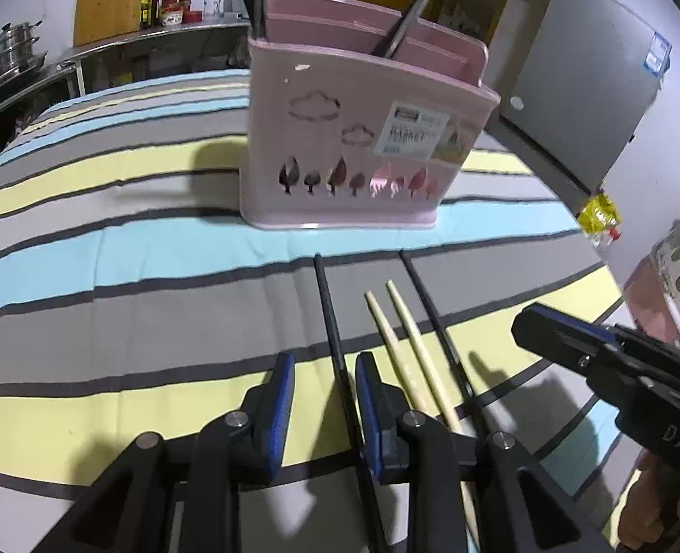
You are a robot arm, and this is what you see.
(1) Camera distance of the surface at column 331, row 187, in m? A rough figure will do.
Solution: 0.17 metres.
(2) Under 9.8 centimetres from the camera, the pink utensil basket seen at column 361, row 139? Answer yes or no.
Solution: No.
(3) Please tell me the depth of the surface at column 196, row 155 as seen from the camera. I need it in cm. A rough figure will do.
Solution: 21 centimetres.
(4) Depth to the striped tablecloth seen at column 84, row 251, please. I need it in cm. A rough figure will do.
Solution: 13 centimetres.
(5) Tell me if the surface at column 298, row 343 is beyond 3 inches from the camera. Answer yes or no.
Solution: Yes.
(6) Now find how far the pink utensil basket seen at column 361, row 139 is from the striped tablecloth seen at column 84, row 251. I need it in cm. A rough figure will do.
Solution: 18 centimetres.
